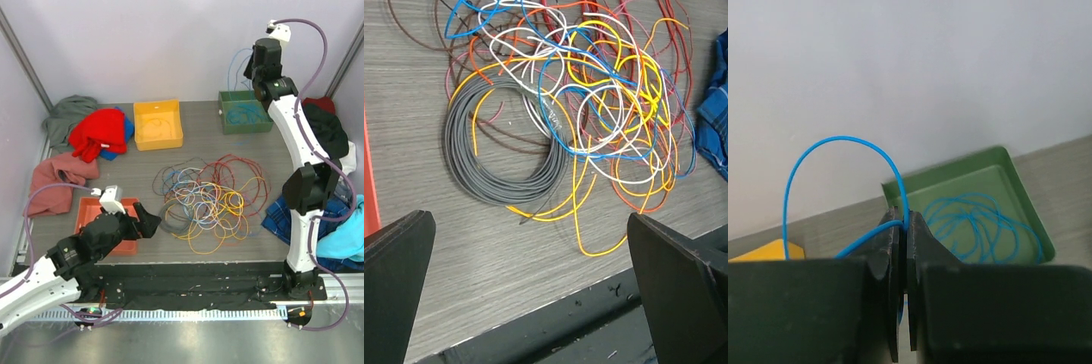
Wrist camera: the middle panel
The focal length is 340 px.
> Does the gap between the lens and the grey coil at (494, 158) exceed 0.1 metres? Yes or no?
yes
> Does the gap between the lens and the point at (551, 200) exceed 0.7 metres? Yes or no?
no
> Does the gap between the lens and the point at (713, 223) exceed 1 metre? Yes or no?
no
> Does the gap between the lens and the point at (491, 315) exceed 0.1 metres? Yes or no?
yes
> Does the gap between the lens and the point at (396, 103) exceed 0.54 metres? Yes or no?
no
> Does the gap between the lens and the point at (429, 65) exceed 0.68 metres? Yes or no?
no
